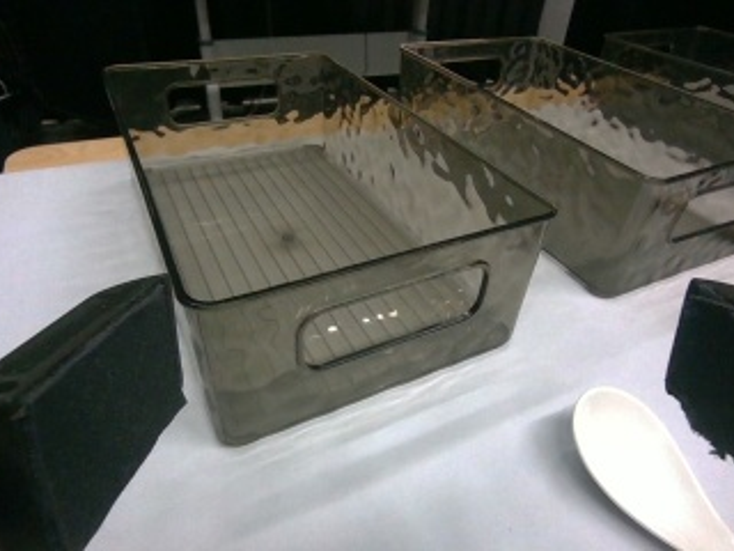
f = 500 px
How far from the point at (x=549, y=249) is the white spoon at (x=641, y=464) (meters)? About 0.151 meters
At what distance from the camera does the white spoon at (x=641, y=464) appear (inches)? About 7.5 inches
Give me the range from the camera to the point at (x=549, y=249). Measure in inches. About 12.2 inches
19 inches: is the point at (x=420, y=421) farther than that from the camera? Nope
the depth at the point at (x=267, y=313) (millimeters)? About 164 millimeters
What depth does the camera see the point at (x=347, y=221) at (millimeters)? About 332 millimeters
